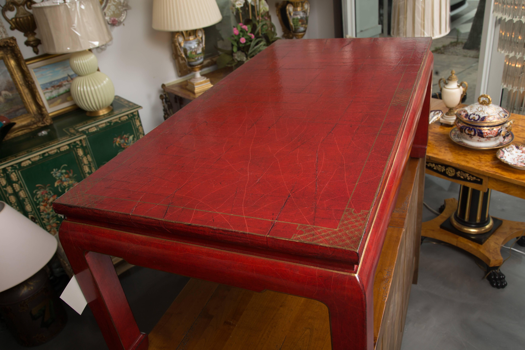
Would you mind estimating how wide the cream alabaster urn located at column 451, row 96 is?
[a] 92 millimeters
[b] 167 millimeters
a
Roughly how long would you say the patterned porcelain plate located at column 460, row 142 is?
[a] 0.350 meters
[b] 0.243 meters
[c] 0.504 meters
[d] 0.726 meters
b
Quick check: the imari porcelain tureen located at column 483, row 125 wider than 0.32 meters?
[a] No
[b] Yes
a
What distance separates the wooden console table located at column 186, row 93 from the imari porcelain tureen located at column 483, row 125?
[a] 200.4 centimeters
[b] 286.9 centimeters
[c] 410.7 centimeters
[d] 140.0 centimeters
d
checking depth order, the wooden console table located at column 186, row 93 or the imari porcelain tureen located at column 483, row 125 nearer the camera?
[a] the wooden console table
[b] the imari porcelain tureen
b
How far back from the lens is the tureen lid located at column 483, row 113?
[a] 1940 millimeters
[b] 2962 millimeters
a
